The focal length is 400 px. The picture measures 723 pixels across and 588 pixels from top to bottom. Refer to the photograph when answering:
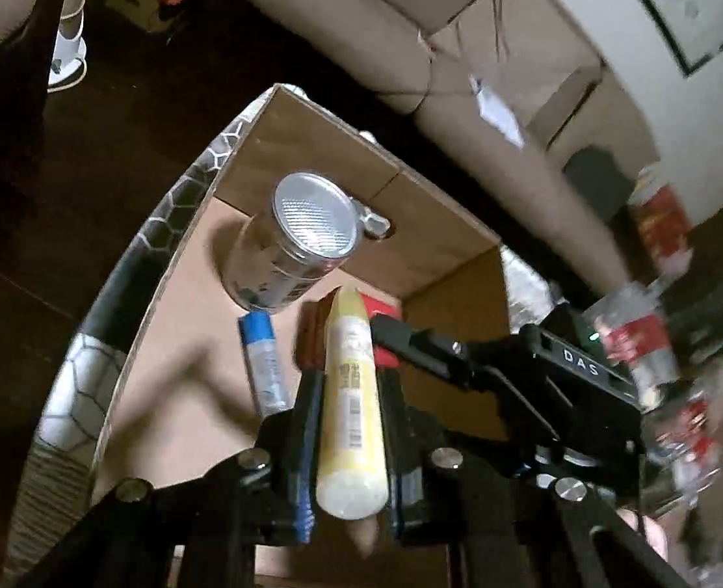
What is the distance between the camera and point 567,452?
0.617 feet

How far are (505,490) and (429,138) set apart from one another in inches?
44.81

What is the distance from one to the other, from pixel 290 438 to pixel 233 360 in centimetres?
25.7

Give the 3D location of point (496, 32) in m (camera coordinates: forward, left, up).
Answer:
(1.214, -0.516, 0.978)

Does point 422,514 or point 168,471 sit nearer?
point 422,514

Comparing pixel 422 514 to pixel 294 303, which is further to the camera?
pixel 294 303

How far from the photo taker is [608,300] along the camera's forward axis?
1.756ft

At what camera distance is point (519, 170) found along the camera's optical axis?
3.744 ft

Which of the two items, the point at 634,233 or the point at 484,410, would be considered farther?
the point at 634,233

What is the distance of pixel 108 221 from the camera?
720 millimetres

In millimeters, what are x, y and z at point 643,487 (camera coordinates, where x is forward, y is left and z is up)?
(147, -141, -98)

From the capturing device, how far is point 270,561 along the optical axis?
0.869ft

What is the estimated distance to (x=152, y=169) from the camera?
83.2 cm

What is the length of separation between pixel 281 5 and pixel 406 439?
109.4cm

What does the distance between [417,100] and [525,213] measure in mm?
513

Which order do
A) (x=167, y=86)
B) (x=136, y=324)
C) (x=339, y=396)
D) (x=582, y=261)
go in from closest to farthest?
(x=339, y=396), (x=136, y=324), (x=167, y=86), (x=582, y=261)

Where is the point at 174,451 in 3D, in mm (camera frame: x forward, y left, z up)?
(261, 139, -119)

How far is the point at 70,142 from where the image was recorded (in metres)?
0.703

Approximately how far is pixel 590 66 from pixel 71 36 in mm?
1865

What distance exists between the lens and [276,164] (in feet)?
1.140

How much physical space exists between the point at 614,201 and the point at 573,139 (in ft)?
1.358

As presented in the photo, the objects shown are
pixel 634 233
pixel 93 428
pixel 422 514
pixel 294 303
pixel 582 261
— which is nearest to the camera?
pixel 422 514

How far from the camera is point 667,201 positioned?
172.3cm
